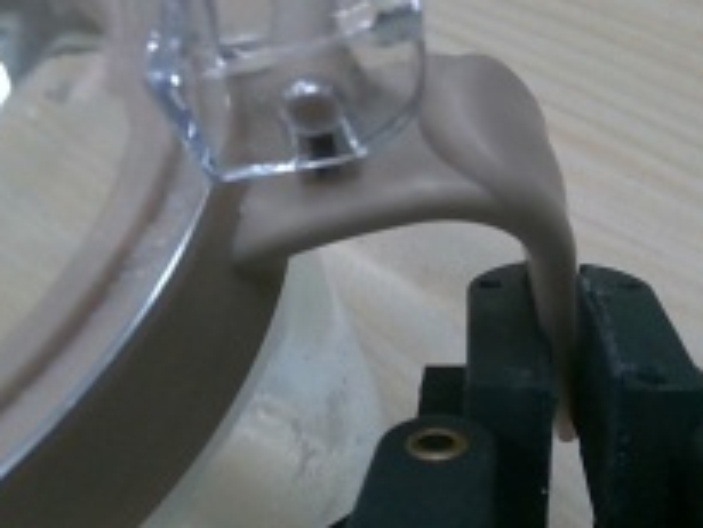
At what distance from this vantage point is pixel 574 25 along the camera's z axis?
195mm

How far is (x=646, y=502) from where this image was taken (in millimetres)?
70

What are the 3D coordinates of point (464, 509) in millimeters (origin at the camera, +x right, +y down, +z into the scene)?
(9, 20, 61)

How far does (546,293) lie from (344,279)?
3.34 inches

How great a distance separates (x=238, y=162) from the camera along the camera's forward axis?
0.249 ft

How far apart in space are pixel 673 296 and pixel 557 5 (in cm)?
9.7

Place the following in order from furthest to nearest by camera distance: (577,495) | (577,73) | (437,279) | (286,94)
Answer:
(577,73)
(437,279)
(577,495)
(286,94)

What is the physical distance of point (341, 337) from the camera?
15.7 centimetres

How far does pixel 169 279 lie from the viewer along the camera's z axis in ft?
0.263

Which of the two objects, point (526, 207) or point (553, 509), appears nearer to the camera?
point (526, 207)

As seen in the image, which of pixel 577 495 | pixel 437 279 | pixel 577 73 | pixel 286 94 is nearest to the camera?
pixel 286 94

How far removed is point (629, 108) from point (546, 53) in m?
0.029

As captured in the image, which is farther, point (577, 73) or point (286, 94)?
point (577, 73)

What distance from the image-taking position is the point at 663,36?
187 mm

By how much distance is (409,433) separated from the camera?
2.84 inches

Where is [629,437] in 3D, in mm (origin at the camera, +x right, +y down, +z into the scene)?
(27, 17, 69)

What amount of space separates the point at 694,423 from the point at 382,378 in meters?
0.085

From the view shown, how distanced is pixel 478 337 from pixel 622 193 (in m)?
0.093

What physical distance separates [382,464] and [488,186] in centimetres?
2.9

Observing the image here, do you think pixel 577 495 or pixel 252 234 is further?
pixel 577 495

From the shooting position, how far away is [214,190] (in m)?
0.081

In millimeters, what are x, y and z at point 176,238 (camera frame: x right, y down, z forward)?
(-17, -3, 81)

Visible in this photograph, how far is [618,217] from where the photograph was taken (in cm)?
15.8
